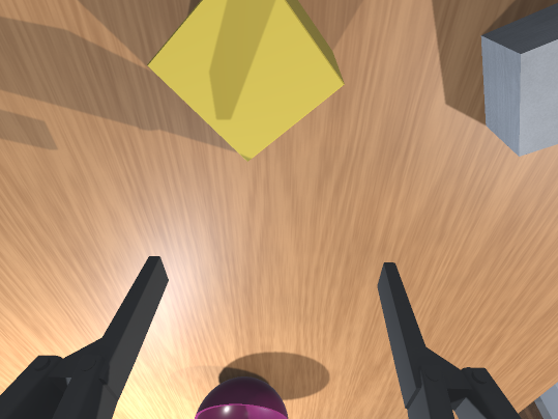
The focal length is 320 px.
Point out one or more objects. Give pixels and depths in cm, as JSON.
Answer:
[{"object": "cube", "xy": [248, 56], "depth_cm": 12.0}, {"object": "bowl", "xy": [242, 416], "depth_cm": 41.7}]

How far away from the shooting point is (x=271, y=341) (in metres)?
0.340

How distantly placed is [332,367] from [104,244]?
281 millimetres

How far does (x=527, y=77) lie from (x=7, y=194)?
31.0cm

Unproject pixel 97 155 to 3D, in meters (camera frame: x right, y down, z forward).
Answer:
(-0.112, -0.033, 0.209)

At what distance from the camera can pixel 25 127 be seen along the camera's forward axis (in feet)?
0.656

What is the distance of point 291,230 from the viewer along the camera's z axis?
0.241 metres

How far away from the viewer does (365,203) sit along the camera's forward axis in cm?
22.3

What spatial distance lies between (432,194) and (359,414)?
0.396m

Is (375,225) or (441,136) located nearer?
(441,136)

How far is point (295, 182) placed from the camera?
0.215 m

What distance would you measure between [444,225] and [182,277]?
0.215 meters

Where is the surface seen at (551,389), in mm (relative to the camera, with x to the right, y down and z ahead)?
(975, 644, 1076)

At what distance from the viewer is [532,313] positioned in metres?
0.294

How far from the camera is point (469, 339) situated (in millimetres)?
325

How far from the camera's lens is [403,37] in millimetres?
161
